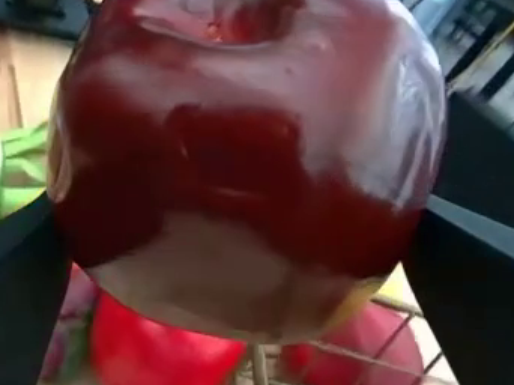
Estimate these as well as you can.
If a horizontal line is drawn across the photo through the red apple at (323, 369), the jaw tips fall above it.
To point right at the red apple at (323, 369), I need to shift 2.3 in right and 6.3 in down.
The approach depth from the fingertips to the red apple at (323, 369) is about 4.0 in.
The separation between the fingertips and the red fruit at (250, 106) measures 1.7 in.
